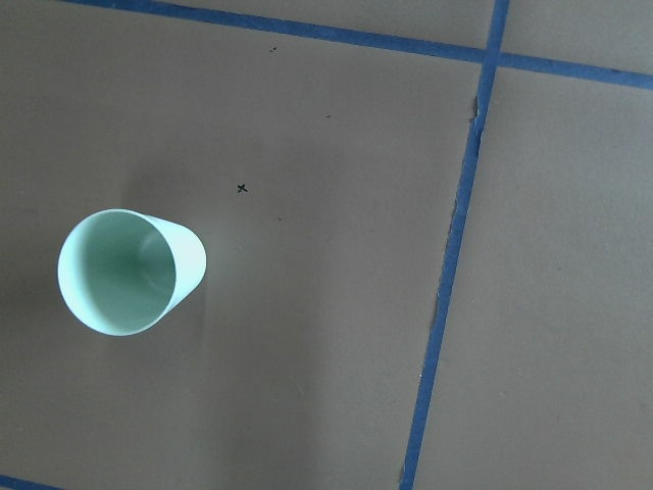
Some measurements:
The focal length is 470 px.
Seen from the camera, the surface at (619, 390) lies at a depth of 350 mm.
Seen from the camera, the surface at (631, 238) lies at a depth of 343 mm.
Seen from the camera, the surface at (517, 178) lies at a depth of 346 mm.
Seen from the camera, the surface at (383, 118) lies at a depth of 350 mm.
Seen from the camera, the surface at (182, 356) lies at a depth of 372 mm.
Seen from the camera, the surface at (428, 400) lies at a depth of 361 mm.
